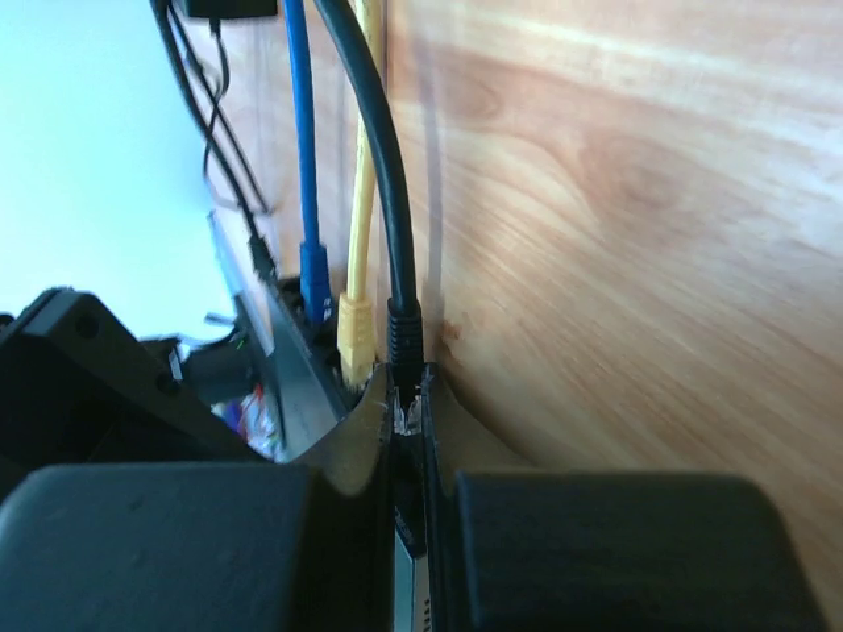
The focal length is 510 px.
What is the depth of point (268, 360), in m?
0.475
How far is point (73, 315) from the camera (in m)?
0.158
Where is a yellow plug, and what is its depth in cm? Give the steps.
Location: (356, 328)
Endpoints: (337, 341), (373, 341)
Apparent size = 373 - 337 = 36 px
True size ≈ 1.2 cm
Depth = focal length × true size / apparent size = 510 × 1.2 / 36 = 17.0 cm
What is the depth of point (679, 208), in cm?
6.6
